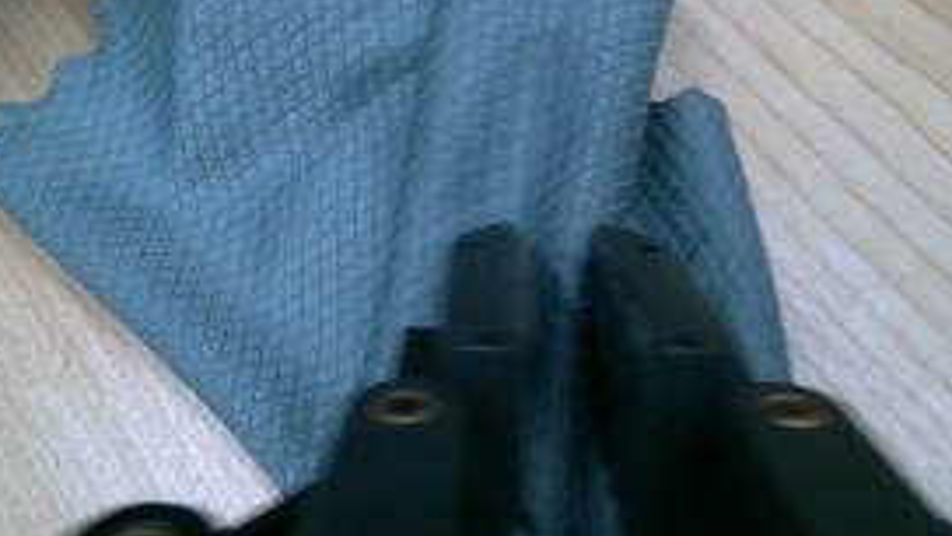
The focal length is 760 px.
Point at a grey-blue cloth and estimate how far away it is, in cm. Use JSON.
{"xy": [355, 89], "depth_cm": 12.0}
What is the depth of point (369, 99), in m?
0.120
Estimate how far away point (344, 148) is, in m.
0.117
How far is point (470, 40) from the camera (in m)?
0.109
